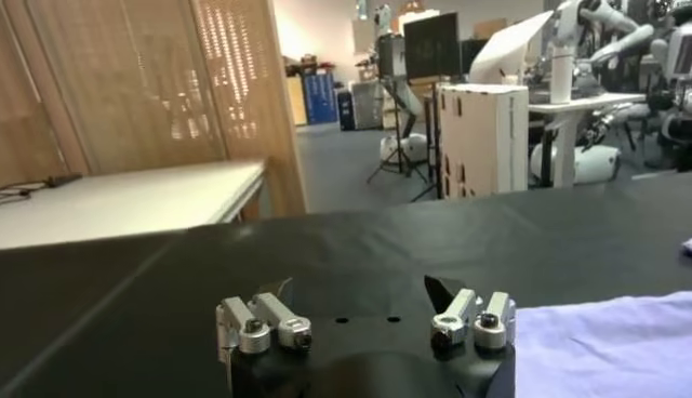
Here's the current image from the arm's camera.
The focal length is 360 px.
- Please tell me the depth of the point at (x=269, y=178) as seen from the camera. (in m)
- 1.14 m or so.
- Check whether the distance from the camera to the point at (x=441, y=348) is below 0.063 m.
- No.
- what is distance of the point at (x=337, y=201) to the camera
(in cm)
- Depth: 307 cm.
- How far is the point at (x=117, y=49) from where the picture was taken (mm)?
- 1210 mm.
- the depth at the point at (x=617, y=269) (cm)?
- It's about 34 cm away.
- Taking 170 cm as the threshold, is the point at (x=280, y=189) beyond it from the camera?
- No.
